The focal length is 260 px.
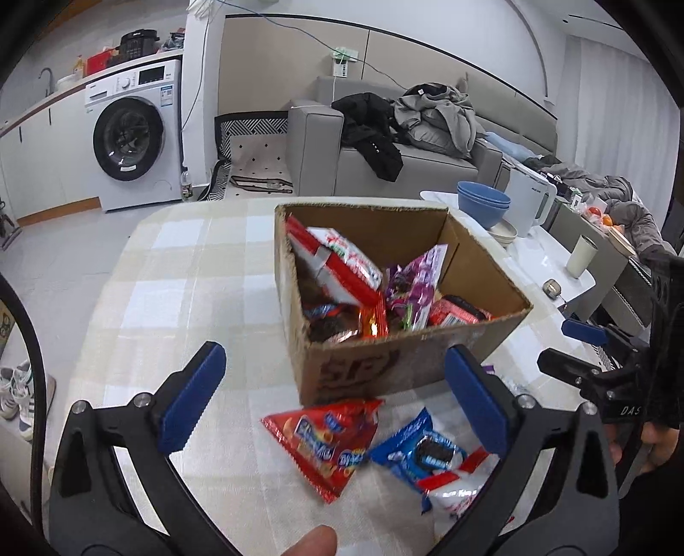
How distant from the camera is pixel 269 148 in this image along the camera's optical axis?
1875 millimetres

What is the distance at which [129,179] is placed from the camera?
1084 millimetres

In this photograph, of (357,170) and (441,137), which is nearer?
(357,170)

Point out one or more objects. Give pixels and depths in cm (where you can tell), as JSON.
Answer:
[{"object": "small red pack", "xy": [455, 314], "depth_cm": 24.3}, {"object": "washing machine", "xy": [137, 137], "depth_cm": 102.8}, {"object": "brown cardboard box", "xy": [384, 363], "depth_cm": 18.1}, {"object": "checked tablecloth", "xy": [179, 273], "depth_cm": 32.8}, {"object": "grey sofa", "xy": [406, 162]}, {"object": "purple candy bag", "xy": [417, 286]}]

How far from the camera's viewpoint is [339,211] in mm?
290

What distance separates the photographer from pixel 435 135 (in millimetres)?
1690

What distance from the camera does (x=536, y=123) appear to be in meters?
2.365

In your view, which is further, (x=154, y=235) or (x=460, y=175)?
(x=460, y=175)

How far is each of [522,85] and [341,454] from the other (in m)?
3.785

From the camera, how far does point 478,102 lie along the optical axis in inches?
81.35

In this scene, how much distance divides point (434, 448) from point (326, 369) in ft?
0.420

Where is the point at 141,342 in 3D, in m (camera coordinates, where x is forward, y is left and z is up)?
(0.232, 0.216, -0.082)

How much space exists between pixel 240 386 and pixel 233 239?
0.254 meters

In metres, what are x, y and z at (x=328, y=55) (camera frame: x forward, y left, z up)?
(1.545, 0.049, 1.636)

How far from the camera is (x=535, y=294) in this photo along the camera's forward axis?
0.397 metres

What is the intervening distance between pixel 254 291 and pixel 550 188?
111.8 cm

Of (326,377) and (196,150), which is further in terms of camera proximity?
(196,150)

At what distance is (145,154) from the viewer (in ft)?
3.418
